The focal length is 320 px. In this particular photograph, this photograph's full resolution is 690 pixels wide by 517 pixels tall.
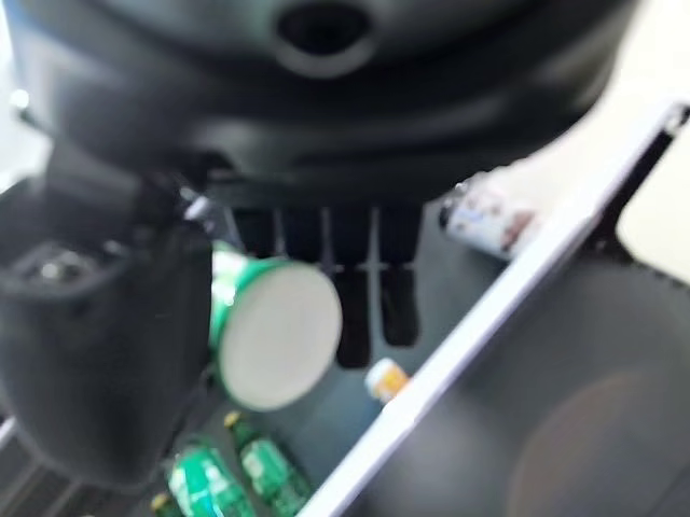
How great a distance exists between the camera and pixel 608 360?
1.475 ft

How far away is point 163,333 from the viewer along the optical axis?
64 millimetres

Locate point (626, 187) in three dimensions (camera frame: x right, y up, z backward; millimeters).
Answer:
(339, 98, -389)

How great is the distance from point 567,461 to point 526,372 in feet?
0.388

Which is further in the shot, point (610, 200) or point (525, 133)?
point (610, 200)

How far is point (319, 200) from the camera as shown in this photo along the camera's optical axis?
7.4 cm

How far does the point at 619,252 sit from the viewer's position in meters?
0.486

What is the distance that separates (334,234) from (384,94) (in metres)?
0.075

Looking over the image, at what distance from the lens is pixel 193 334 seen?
73 mm

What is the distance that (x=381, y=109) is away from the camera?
0.156 feet

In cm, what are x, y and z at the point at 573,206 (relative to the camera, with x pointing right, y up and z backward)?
(20.7, 5.7, -29.5)

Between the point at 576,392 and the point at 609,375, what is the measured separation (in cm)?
4.9

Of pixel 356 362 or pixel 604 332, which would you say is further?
pixel 604 332

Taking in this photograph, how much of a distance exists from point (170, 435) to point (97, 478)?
0.049ft

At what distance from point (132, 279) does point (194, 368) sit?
3.0 cm

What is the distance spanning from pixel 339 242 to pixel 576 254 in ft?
1.708

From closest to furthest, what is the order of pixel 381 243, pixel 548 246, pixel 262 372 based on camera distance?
pixel 262 372
pixel 381 243
pixel 548 246

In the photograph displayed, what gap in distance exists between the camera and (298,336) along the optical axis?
0.089 metres

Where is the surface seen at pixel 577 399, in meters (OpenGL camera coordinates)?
(0.321, -0.179, -0.448)

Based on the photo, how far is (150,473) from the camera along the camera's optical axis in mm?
74

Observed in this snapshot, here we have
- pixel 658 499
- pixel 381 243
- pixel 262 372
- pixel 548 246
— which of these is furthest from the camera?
pixel 658 499

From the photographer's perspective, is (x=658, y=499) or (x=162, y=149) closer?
(x=162, y=149)

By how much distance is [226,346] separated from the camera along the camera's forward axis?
81 mm
